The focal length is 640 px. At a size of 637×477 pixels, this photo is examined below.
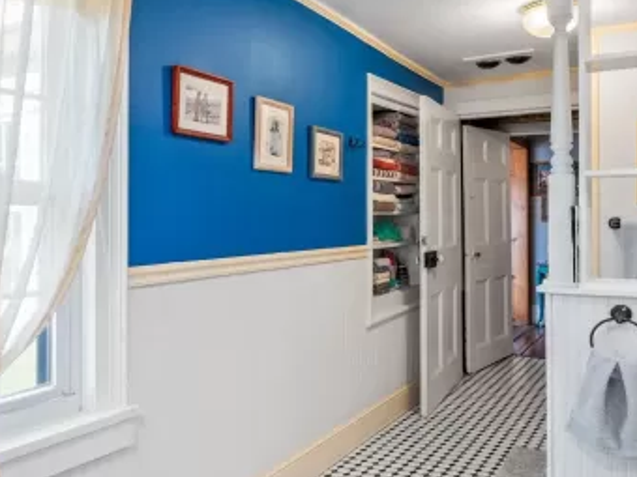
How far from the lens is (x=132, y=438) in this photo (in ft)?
6.42

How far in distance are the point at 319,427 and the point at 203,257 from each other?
1223mm

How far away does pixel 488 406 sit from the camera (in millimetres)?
4054

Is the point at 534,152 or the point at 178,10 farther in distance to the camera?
the point at 534,152

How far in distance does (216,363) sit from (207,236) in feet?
1.58

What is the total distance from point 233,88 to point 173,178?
0.49m

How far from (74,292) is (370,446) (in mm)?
2050

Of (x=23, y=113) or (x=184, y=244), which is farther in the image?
(x=184, y=244)

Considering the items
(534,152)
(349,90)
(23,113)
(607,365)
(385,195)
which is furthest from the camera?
(534,152)

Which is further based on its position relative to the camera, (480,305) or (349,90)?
(480,305)

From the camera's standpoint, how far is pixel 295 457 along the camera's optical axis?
2.84 m

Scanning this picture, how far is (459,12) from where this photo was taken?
10.2ft

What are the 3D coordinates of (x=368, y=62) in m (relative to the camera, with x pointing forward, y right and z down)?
(3.55, 0.27, -0.98)

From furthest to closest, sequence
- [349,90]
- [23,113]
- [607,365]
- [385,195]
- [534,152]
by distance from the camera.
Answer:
1. [534,152]
2. [385,195]
3. [349,90]
4. [607,365]
5. [23,113]

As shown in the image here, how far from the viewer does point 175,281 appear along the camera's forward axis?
213cm

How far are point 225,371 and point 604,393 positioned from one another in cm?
132

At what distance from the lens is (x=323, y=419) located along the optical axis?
10.1ft

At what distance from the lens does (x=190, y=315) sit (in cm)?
222

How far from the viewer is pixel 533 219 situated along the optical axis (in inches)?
292

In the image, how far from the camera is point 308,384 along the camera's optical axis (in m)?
2.96

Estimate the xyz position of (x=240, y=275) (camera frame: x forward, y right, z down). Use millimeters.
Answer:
(2481, -305, 145)

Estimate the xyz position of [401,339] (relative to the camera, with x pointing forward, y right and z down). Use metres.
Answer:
(4.00, 0.51, 0.63)

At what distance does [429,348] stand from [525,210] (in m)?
3.91
